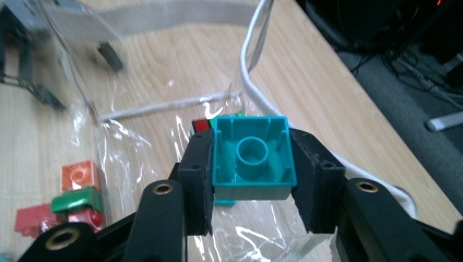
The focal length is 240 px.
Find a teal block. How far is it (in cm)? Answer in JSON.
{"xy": [252, 177], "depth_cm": 9.3}
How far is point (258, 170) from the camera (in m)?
0.090
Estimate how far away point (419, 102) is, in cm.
149.7
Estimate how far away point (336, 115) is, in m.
0.399
